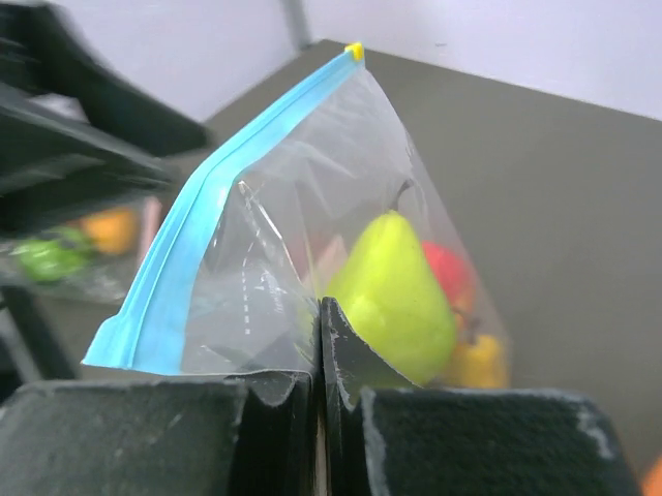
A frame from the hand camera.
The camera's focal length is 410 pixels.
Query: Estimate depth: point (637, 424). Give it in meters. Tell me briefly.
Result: The camera sees point (637, 424) at a depth of 0.318m.
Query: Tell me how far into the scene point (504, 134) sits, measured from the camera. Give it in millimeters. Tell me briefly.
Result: The distance from the camera to point (504, 134) is 557mm.
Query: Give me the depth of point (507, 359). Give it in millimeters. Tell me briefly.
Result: The camera sees point (507, 359) at a depth of 370mm.
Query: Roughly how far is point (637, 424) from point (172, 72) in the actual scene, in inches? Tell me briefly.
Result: The 3D distance between point (637, 424) and point (172, 72) comes to 32.6in.
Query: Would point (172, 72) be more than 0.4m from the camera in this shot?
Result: yep
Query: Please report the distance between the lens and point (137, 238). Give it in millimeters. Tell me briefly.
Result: Measured from the camera, point (137, 238) is 551mm away.
